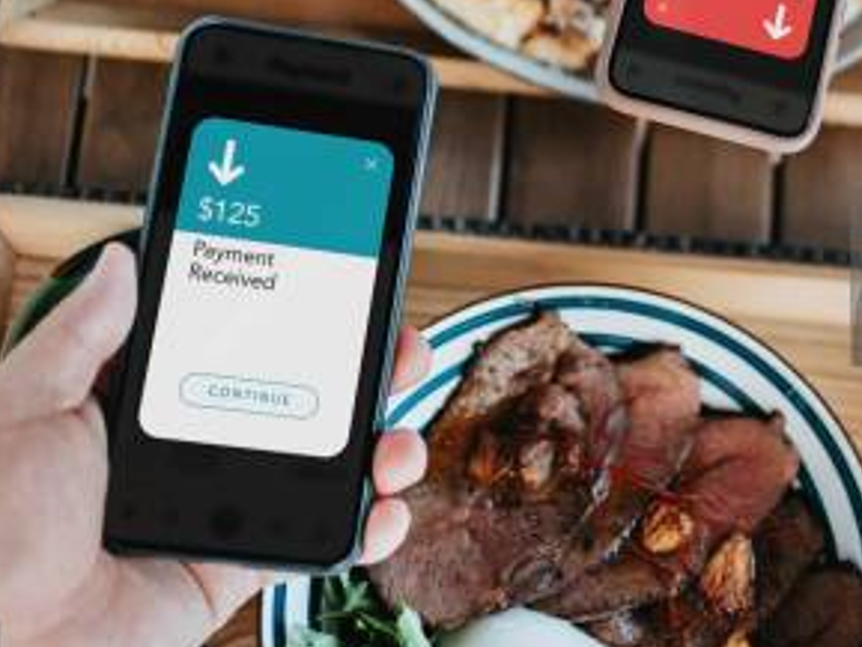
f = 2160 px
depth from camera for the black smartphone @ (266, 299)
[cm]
about 64.1 cm
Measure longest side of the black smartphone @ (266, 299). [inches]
about 6.2 in
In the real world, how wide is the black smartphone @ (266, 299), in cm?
about 7.7 cm
